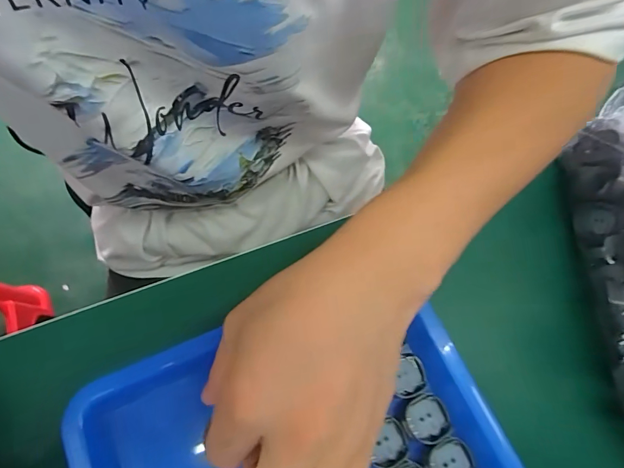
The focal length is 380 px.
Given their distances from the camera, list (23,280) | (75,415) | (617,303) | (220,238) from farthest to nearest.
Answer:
(23,280)
(220,238)
(617,303)
(75,415)

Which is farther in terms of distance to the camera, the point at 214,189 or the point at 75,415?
the point at 214,189

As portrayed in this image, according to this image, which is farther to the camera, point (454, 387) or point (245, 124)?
point (245, 124)

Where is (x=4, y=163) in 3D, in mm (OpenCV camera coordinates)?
(-812, -183, 934)

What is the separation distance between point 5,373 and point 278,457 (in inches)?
7.54

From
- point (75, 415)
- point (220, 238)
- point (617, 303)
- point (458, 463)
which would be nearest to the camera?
point (75, 415)

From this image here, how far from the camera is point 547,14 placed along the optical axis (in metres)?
0.217

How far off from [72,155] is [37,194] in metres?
0.908

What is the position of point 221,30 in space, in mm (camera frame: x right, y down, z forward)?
(-47, -104, 194)

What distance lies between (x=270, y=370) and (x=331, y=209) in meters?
0.279

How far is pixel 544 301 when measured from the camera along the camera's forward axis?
310 mm

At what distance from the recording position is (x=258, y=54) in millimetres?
211

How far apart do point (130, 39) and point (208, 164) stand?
105 mm

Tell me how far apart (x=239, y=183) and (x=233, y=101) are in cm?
7.9

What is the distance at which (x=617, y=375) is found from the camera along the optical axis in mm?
248

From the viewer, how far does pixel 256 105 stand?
0.256m

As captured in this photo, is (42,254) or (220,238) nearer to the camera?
(220,238)

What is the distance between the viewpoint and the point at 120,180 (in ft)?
0.950

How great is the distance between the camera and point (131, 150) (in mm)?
244

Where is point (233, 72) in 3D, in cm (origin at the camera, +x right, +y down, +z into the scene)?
(-4.8, -9.6, 22.5)

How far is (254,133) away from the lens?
30.4 cm

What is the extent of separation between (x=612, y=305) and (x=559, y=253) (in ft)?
0.187

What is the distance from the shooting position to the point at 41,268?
0.882m
